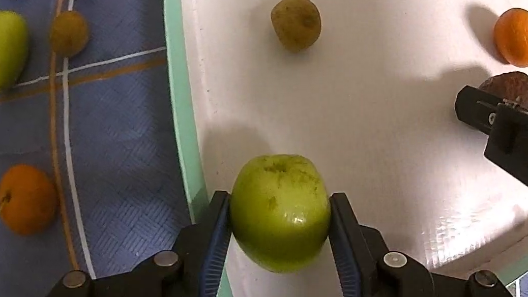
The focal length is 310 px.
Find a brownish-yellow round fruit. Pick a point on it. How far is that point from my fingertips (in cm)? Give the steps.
Where the fingertips would meet: pixel (274, 198), depth ≈ 13.1 cm
Brownish-yellow round fruit: pixel (295, 23), depth ≈ 13.6 cm
Ahead = object depth − fingertip depth = 13.6 − 13.1 = 0.5 cm
Right of the fingertips ≈ 0.9 cm
Down from the fingertips ≈ -7.7 cm
Total distance = √(ahead² + right² + down²) = √(0.5² + 0.9² + (-7.7)²) = 7.8 cm
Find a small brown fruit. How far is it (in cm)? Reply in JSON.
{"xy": [67, 32], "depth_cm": 13.3}
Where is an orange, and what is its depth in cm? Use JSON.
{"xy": [519, 37], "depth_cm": 13.9}
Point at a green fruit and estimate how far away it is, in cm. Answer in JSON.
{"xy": [280, 212], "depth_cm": 9.6}
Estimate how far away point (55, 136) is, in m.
0.14
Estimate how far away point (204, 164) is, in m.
0.14
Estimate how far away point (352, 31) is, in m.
0.16
